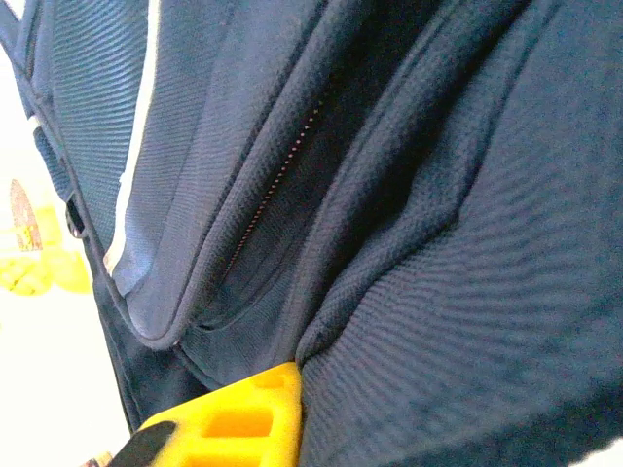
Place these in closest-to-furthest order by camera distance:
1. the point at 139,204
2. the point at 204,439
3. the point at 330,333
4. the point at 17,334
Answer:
1. the point at 204,439
2. the point at 330,333
3. the point at 139,204
4. the point at 17,334

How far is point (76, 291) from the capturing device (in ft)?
1.311

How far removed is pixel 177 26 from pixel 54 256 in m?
0.382

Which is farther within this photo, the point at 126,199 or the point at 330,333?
the point at 126,199

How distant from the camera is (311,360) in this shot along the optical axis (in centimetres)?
8.3

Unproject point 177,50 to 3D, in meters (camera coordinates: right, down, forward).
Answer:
(-0.038, -0.052, 0.107)

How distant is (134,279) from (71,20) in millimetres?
108

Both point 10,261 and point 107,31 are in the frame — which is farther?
point 10,261

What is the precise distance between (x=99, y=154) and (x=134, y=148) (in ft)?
0.120

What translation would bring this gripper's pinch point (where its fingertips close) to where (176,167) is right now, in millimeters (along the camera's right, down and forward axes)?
(-43, -58, 27)

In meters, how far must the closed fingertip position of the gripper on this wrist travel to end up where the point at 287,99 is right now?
0.066

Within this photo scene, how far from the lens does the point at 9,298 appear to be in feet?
1.155

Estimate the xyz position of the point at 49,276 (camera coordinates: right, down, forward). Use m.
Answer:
(-0.264, 0.040, 0.383)

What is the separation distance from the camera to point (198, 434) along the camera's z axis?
0.201 feet

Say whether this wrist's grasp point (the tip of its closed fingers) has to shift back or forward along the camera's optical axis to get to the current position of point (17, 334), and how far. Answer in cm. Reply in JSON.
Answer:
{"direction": "forward", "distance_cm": 26.7}

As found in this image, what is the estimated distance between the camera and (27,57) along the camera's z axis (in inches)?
8.38

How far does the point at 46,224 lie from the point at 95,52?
0.379 metres

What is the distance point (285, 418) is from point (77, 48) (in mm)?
169

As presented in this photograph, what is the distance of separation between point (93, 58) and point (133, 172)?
5.0 centimetres

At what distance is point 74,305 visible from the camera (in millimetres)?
402

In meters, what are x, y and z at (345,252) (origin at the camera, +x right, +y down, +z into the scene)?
(0.007, 0.003, 0.082)

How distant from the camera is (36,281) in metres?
0.372

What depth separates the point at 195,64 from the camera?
103 mm

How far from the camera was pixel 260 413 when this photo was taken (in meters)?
0.071

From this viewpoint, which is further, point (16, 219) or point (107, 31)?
point (16, 219)

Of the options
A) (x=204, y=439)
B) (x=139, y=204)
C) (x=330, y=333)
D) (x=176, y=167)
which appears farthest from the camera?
(x=139, y=204)
